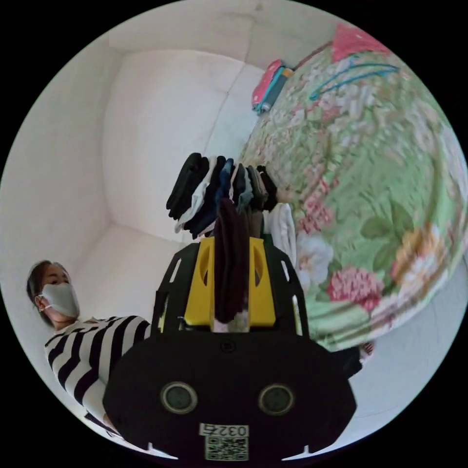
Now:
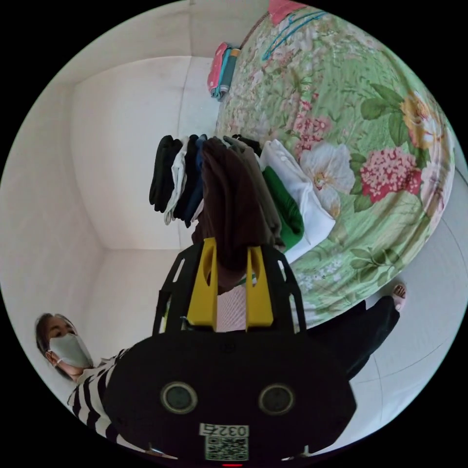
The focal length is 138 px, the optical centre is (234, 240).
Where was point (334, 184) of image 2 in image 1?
[311, 272]
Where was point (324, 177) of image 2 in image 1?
[307, 262]
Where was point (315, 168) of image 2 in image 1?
[304, 251]
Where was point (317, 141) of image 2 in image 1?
[315, 229]
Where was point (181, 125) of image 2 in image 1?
[215, 129]
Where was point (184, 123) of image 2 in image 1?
[219, 127]
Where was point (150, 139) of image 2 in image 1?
[182, 135]
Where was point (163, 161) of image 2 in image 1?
[186, 182]
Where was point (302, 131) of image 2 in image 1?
[310, 211]
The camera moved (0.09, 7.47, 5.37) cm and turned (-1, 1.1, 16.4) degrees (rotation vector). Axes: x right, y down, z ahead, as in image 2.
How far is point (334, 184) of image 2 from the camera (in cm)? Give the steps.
Same point in image 1: (311, 272)
Lens distortion: too large to triangulate
Estimated depth ≈ 12.6 cm
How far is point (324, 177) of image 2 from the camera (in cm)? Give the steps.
Same point in image 1: (307, 262)
Lens distortion: too large to triangulate
Estimated depth ≈ 13.5 cm
